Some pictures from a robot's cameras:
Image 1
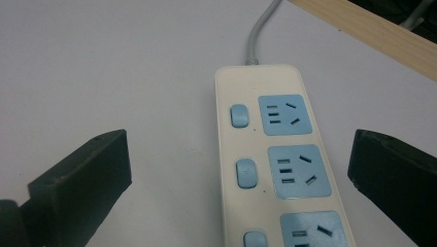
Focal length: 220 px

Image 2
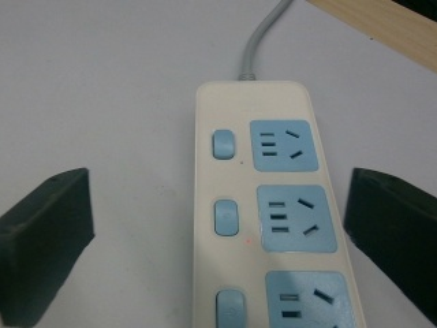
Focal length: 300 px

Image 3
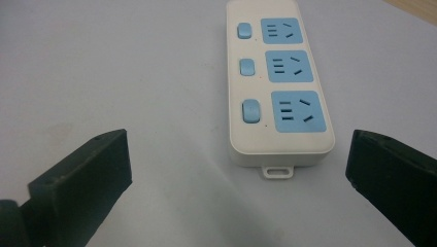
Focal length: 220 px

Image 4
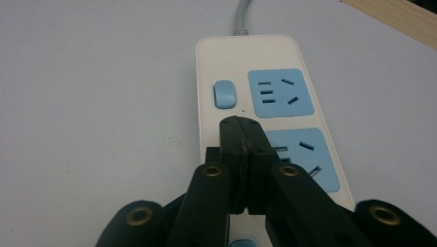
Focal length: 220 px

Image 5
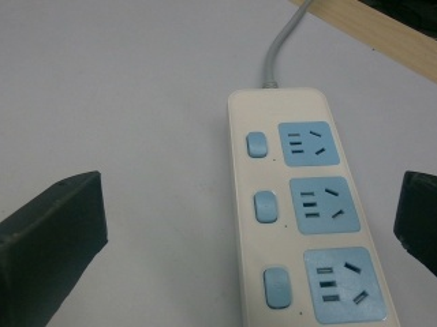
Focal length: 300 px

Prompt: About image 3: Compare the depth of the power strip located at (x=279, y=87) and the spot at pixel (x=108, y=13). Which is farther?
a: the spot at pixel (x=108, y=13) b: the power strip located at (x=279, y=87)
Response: a

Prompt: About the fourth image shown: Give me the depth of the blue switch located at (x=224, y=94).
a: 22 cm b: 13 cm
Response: b

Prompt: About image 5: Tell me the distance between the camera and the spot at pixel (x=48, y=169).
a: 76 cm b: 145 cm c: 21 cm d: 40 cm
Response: c

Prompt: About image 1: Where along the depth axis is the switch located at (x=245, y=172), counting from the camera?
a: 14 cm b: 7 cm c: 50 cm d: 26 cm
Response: a

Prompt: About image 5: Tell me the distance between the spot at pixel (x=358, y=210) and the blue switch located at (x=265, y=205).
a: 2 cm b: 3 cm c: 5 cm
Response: c

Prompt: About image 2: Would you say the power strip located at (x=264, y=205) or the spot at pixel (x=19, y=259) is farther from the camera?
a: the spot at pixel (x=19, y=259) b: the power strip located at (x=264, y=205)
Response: b

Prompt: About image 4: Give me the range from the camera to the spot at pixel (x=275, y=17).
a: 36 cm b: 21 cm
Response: b

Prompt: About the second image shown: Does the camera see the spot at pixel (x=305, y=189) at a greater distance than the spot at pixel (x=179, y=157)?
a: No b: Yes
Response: a

